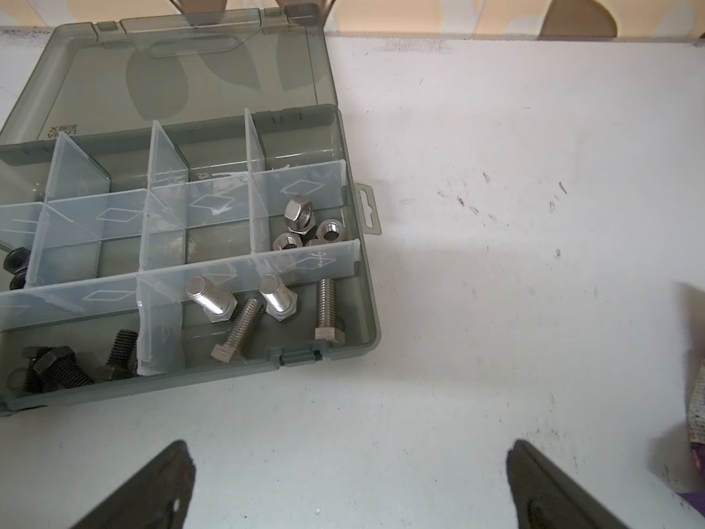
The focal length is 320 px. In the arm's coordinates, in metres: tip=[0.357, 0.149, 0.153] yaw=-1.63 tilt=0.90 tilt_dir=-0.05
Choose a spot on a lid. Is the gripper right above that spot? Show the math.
Lid: at (228, 74)
Going straight down, the gripper lands at: (349, 451)
Error right in the picture ≈ -0.137 m
Error up in the picture ≈ 0.355 m
Picture right, in the arm's axes = (cos(yaw), sin(yaw)) = (cos(-1.63), sin(-1.63)) = (-0.059, -0.998)
Picture up, in the arm's axes = (-sin(yaw), cos(yaw)) = (0.998, -0.059)
Move = error right · picture right + error up · picture up = -0.137 · (-0.059, -0.998) + 0.355 · (0.998, -0.059) = (0.362, 0.116) m
New position = tip + move = (0.357, 0.149) + (0.362, 0.116) = (0.719, 0.265) m
Length of the move = √(0.362² + 0.116²) = 0.380 m
Lined up (within 0.02 m)? 0.380 ≥ 0.02, so no
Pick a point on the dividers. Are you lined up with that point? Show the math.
Dividers: at (160, 158)
Going straight down, the gripper lands at: (349, 451)
Error right in the picture ≈ -0.151 m
Error up in the picture ≈ 0.193 m
Picture right, in the arm's axes = (cos(yaw), sin(yaw)) = (cos(-1.63), sin(-1.63)) = (-0.059, -0.998)
Picture up, in the arm's axes = (-sin(yaw), cos(yaw)) = (0.998, -0.059)
Move = error right · picture right + error up · picture up = -0.151 · (-0.059, -0.998) + 0.193 · (0.998, -0.059) = (0.202, 0.139) m
New position = tip + move = (0.357, 0.149) + (0.202, 0.139) = (0.559, 0.288) m
Length of the move = √(0.202² + 0.139²) = 0.245 m
Lined up (within 0.02 m)? 0.245 ≥ 0.02, so no
